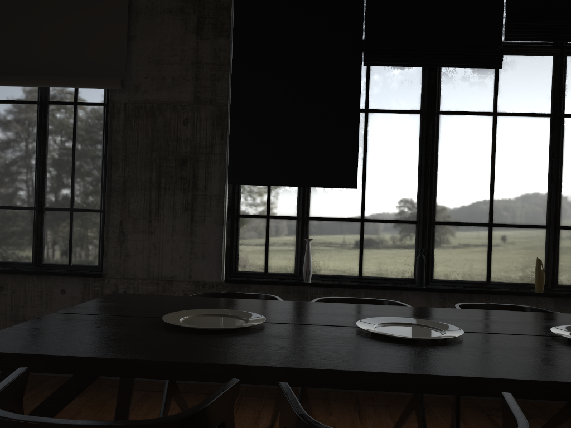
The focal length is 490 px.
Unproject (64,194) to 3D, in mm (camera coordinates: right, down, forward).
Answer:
(-2157, -343, 4821)

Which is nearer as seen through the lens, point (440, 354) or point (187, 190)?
point (440, 354)

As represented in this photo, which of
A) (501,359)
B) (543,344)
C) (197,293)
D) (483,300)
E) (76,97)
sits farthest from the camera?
(76,97)

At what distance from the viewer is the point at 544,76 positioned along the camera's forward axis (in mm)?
4579

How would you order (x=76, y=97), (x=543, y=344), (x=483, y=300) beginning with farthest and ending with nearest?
(x=76, y=97) → (x=483, y=300) → (x=543, y=344)

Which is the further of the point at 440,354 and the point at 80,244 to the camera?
the point at 80,244

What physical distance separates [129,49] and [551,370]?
172 inches

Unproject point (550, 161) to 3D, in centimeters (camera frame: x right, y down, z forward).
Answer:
(246, -64, 458)

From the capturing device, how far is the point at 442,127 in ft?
15.2

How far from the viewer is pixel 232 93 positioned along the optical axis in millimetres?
4648

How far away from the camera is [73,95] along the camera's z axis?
15.8ft

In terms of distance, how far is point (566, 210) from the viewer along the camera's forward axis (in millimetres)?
4576

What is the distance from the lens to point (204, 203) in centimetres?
465

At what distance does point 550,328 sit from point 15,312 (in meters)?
4.54

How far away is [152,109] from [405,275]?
286 cm

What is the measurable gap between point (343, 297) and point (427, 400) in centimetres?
148

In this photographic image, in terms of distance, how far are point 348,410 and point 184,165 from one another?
263 centimetres

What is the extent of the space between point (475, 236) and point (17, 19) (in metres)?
4.79

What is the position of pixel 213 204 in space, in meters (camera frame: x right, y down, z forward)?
(-0.67, -0.24, 4.64)

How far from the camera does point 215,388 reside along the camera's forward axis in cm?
455

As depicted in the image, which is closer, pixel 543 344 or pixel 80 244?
pixel 543 344

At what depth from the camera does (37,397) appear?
163 inches

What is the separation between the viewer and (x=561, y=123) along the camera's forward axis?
14.9 ft
